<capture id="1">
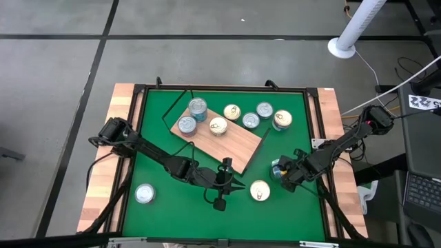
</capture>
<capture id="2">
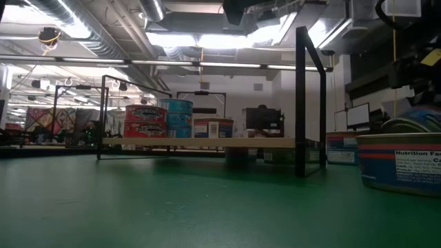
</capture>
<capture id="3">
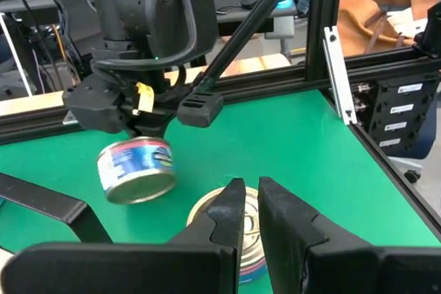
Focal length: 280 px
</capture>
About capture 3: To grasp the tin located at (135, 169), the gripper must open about 0.077 metres.
